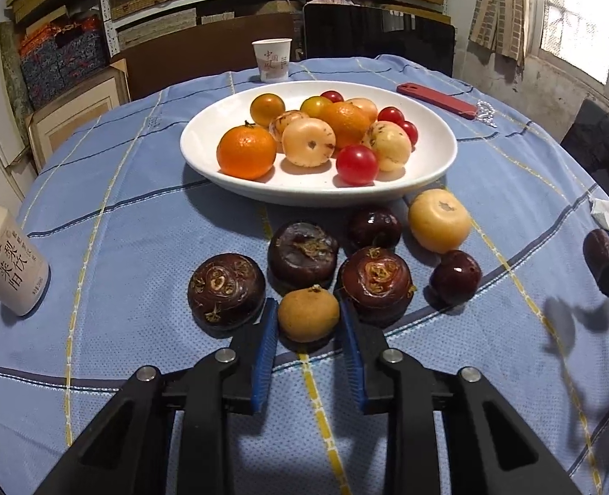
What is the Euclidean distance between the small tan loquat near <308, 314> and point <451, 290>, in meters? Leave out the unit.
=> 0.078
How much more remote from the camera is the paper cup near <272, 60> than the small tan loquat near <308, 314>, in meters? Leave out the unit.
=> 0.265
how about the large pale fruit near <440, 221>, is it farther than 0.2 metres from the camera
True or false?
=> False
What's the spatial distance between the large pale fruit near <440, 221> and the red phone near <438, 99>, in meters? Leave out the unit.
=> 0.349
Check: the white oval bowl near <431, 174> nearer than 0.2 metres to camera? True or false?
=> True
For this image, determine the depth of point <176, 102>. (in meters) Leave out the unit.
=> 0.384
